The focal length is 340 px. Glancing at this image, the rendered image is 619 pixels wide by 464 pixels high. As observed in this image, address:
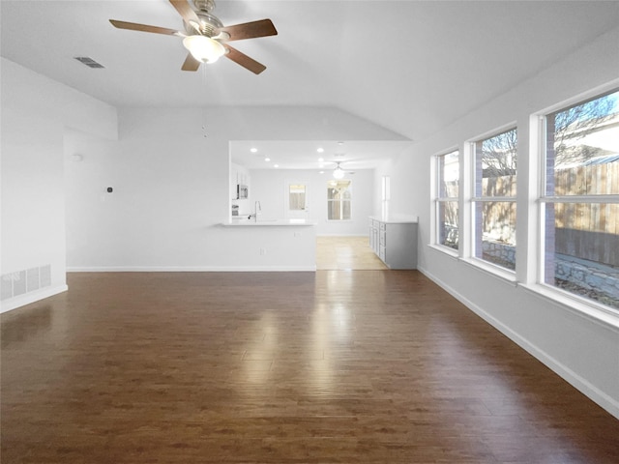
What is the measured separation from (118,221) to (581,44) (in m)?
6.55

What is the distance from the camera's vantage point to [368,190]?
11.8m

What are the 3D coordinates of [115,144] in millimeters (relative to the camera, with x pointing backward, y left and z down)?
(-6027, 3399, -1534)

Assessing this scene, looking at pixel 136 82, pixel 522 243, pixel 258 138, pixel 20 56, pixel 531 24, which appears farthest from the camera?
pixel 258 138

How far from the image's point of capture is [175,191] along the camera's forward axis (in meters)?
6.10

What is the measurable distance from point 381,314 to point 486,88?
2.53m

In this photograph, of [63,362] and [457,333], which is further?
[457,333]

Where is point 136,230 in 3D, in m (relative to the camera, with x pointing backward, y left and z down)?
(-6.12, 3.07, -0.03)

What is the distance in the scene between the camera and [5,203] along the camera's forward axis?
3.90 m

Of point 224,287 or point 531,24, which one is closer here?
point 531,24

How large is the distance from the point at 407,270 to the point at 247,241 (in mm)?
2980

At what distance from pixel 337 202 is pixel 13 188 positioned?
902 centimetres

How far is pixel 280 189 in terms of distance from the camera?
11.7 metres

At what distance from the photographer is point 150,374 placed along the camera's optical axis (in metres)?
2.49

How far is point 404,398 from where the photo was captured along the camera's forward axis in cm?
216

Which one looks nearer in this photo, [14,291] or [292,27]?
[292,27]

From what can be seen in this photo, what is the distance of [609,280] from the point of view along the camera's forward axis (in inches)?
89.5

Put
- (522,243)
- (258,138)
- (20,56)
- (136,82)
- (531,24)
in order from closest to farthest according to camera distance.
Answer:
(531,24), (522,243), (20,56), (136,82), (258,138)

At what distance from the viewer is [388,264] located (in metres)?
6.48

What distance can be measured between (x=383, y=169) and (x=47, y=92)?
7.83 m

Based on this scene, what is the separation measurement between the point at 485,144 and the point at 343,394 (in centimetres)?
327

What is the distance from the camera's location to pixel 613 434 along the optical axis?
6.01ft

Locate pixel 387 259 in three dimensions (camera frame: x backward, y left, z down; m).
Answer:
(-6.47, -1.47, 0.52)
